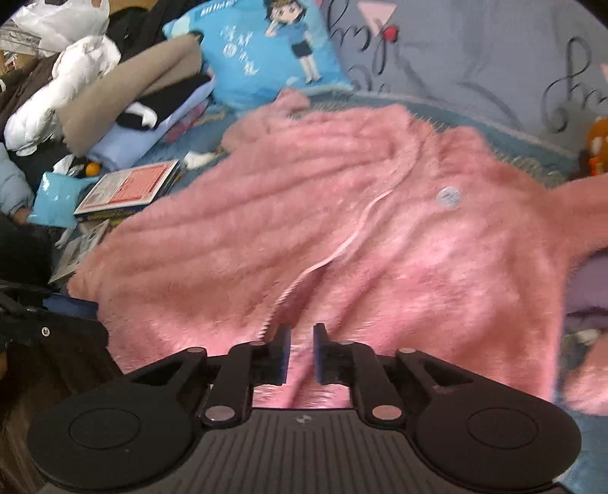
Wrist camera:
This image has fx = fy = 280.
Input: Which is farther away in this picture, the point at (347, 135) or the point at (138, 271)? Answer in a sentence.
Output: The point at (347, 135) is deeper.
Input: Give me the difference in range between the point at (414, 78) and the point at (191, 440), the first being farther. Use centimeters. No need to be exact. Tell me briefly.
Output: Around 45 cm deeper.
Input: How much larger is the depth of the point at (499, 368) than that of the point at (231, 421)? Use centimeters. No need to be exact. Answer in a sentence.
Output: The point at (499, 368) is farther by 9 cm.
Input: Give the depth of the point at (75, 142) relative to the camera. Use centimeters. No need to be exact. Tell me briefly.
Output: 37 cm, roughly.
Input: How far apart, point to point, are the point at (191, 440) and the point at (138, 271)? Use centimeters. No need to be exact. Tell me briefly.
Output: Close to 21 cm.
